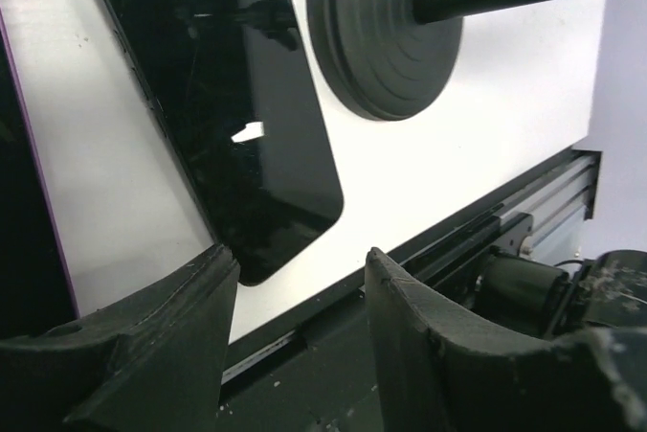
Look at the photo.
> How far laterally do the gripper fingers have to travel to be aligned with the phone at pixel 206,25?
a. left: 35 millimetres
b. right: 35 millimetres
a
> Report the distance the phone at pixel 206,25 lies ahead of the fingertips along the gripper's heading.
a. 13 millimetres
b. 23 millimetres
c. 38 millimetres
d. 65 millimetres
d
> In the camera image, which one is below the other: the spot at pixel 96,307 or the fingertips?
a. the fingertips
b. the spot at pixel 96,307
b
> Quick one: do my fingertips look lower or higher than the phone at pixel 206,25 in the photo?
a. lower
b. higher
a
